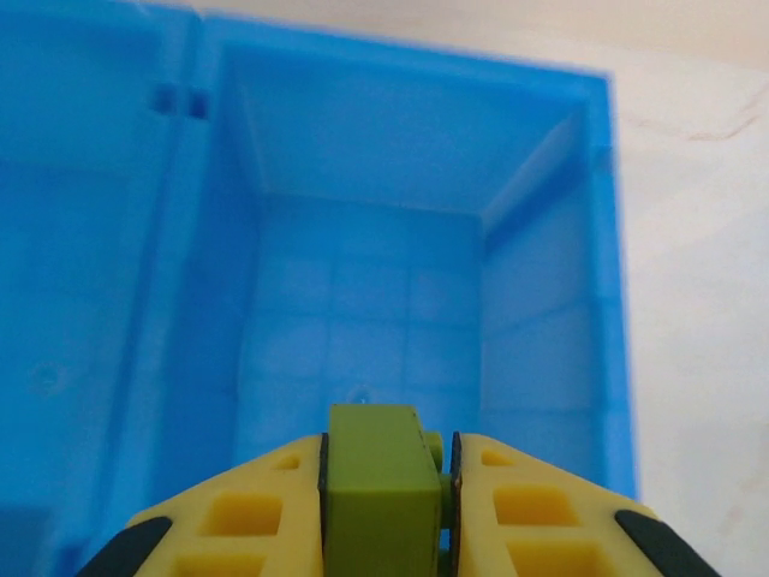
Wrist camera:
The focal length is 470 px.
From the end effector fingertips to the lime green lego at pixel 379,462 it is 2.3 cm.
